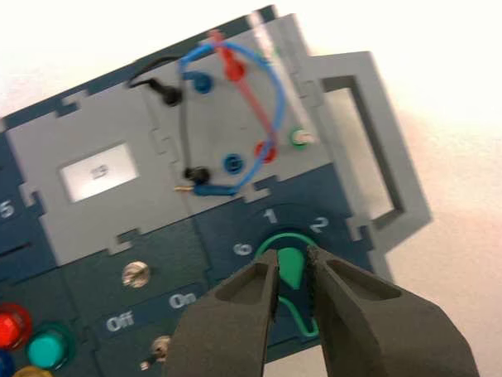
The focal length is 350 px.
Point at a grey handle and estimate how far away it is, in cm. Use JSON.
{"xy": [345, 70], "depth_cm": 22.2}
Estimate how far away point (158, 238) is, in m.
0.231
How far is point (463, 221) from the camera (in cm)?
30.5
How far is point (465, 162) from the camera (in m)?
0.302
